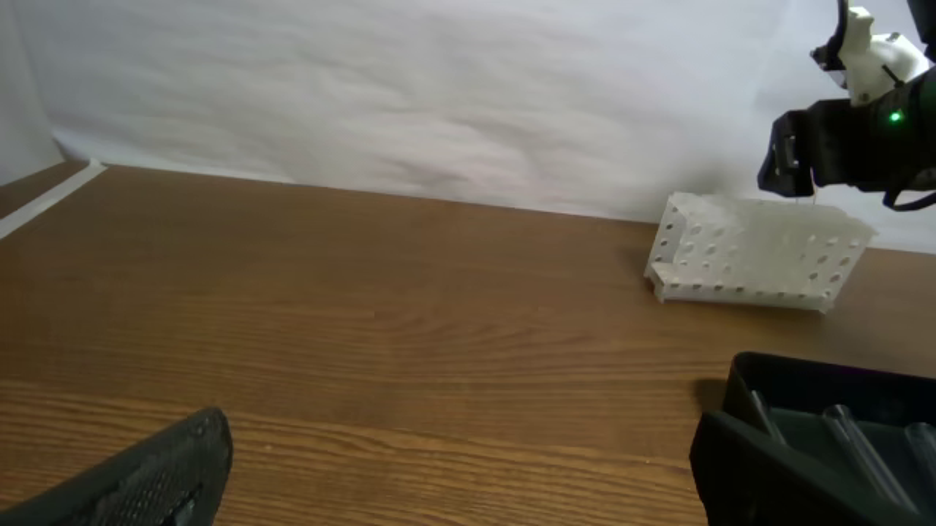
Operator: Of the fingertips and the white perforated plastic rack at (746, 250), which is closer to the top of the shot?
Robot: the white perforated plastic rack at (746, 250)
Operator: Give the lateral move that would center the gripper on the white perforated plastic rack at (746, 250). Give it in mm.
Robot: right 260mm
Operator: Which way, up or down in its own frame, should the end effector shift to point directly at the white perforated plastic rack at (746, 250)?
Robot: down
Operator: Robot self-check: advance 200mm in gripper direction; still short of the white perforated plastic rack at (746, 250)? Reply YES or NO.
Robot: YES
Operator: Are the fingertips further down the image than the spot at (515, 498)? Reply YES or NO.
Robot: NO
